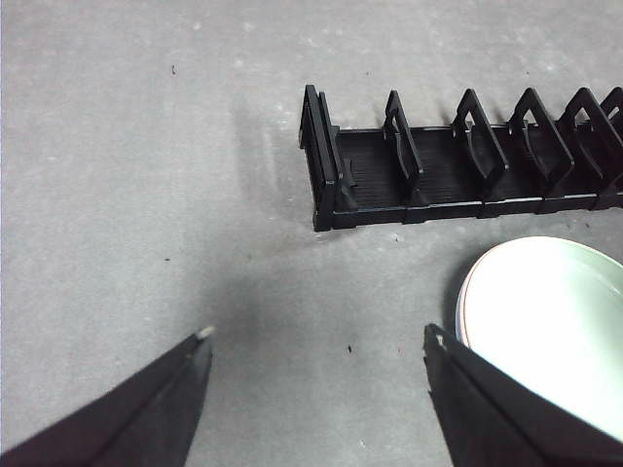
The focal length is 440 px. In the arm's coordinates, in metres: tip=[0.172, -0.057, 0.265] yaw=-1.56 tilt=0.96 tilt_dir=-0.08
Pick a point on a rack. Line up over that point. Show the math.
Rack: at (394, 172)
Going straight down, the gripper lands at: (282, 461)
Gap right in the image: about 0.107 m
Gap up in the image: about 0.273 m
Image right, in the arm's axes = (cos(yaw), sin(yaw)) = (cos(-1.56), sin(-1.56)) = (0.011, -1.000)
Image up, in the arm's axes = (-sin(yaw), cos(yaw)) = (1.000, 0.011)
Move = gap right * image right + gap up * image up = 0.107 * (0.011, -1.000) + 0.273 * (1.000, 0.011) = (0.274, -0.104) m
Goal = tip + move = (0.172, -0.057) + (0.274, -0.104) = (0.446, -0.161) m
Length of the move = sqrt(0.274^2 + (-0.104)^2) = 0.293 m
Lined up before moving (within 0.02 m)? 0.293 >= 0.02, so no
